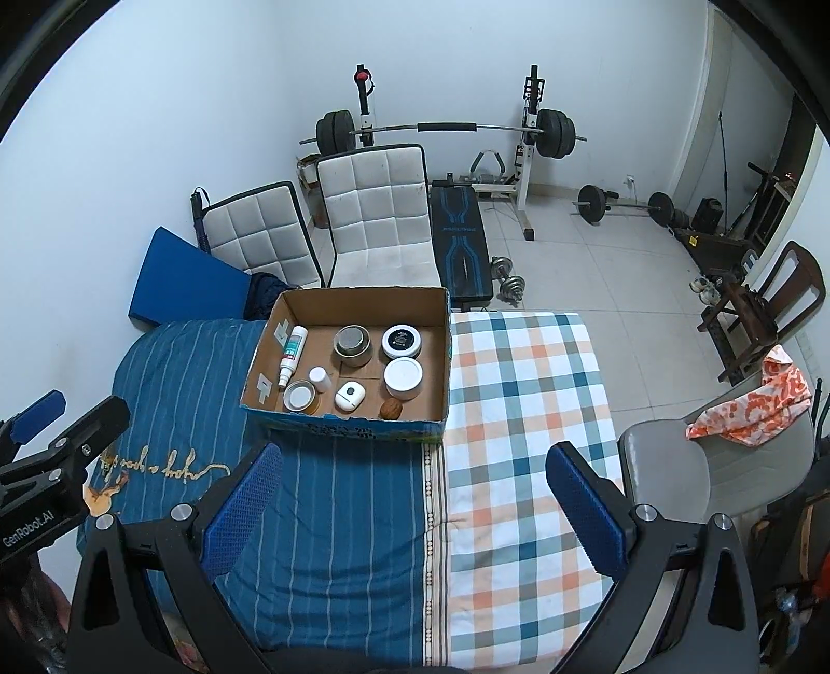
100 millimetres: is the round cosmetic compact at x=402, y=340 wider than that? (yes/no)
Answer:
No.
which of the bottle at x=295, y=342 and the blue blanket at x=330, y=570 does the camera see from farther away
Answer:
The bottle, it's more distant.
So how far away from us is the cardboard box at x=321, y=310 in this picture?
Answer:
The depth is 0.634 metres.
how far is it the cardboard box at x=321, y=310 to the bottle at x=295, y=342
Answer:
Around 0.085 metres, point to point.
